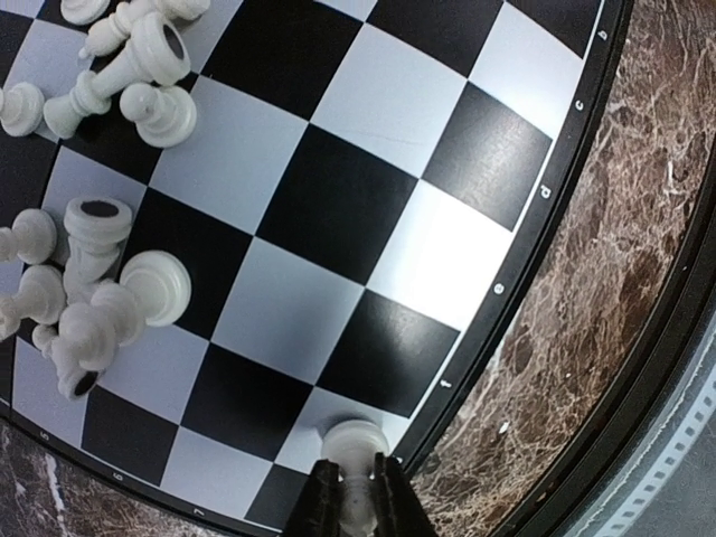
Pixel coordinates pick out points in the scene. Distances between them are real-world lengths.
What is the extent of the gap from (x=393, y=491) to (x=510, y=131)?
0.096 metres

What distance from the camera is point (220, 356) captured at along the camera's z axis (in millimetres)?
100

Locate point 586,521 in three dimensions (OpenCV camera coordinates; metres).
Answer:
(0.135, 0.143, 0.156)

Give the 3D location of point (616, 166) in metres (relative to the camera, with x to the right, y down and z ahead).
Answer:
(0.104, -0.040, 0.119)

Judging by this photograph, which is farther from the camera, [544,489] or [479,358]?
[544,489]

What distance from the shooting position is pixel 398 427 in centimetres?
11.1

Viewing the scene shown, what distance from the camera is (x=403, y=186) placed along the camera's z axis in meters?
0.096

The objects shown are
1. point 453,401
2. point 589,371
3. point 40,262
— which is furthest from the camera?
point 589,371

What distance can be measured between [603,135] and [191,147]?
0.140 m

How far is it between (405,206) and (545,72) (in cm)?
6.1

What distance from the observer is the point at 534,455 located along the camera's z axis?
143 millimetres

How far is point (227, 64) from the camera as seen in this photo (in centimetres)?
8.4

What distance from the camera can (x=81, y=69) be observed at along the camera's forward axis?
0.078 meters

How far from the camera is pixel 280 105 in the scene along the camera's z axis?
88mm

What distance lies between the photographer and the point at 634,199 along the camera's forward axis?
123 mm

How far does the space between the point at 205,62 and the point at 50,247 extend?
6.6cm

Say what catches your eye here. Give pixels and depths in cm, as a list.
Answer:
- board (336, 224): 9.6 cm

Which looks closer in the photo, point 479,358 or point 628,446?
point 479,358
